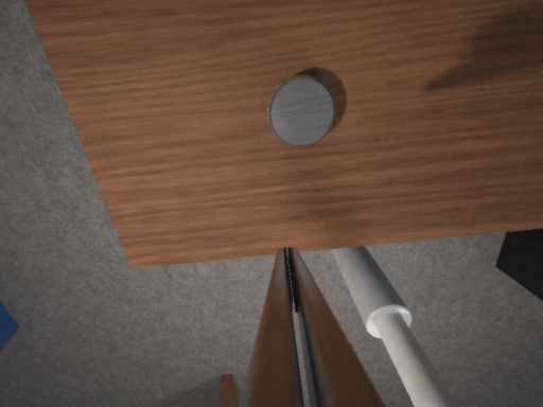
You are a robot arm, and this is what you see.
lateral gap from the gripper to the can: 0.03m to the right
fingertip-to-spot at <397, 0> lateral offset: 0.15m to the right
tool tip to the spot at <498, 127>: 0.41m
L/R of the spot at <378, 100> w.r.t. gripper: right
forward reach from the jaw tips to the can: 0.21m
